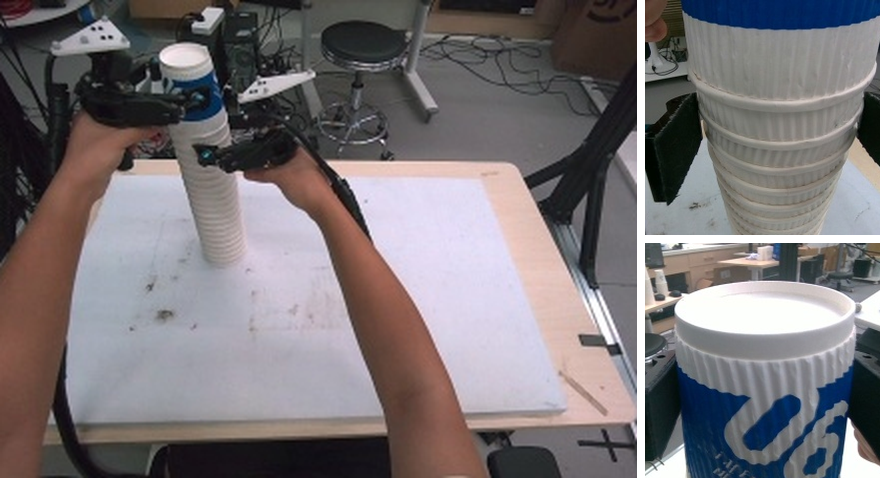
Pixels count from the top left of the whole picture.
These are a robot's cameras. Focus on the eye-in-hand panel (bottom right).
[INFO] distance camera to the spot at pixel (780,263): 133.5 cm
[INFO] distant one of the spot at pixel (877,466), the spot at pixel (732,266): the spot at pixel (732,266)
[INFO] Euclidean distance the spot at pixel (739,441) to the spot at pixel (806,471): 2.6 cm
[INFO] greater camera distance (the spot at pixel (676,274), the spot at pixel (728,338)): the spot at pixel (676,274)
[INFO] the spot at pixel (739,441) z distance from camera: 6.9 cm
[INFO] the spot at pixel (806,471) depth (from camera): 7.7 cm
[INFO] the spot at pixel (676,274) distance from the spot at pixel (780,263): 163.9 cm
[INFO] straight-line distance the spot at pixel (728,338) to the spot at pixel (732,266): 265.2 cm
